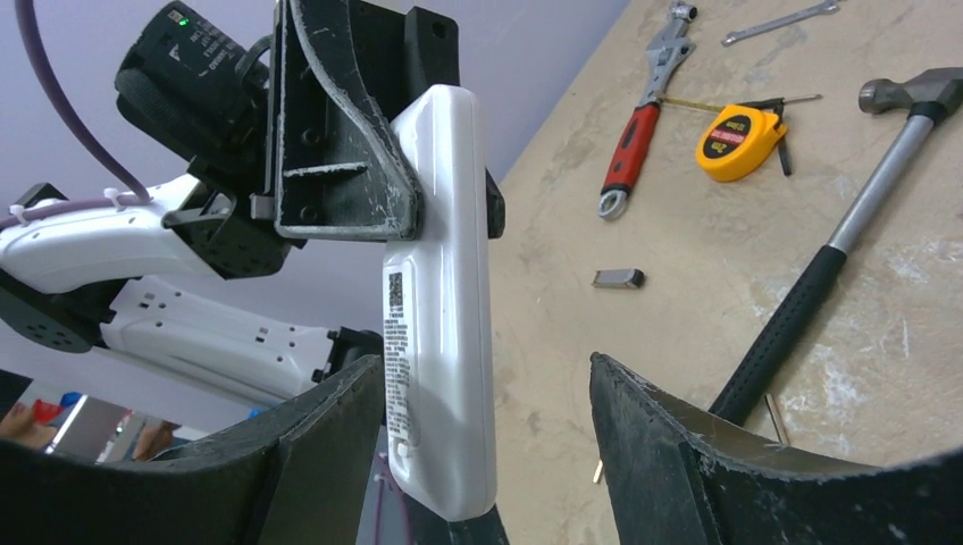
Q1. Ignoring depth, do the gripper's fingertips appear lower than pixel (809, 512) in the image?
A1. No.

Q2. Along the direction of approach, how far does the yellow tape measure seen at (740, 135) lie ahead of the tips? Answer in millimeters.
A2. About 245 millimeters.

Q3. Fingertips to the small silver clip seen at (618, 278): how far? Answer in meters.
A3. Close to 0.291 meters.

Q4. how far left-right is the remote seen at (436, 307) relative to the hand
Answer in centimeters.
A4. Close to 1.4 centimeters left.

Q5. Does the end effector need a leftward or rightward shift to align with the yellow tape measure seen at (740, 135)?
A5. Looks like right.

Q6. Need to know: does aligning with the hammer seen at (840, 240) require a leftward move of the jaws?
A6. No.

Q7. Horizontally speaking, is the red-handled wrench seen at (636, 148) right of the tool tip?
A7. Yes.

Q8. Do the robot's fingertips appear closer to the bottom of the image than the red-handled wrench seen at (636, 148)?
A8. Yes.

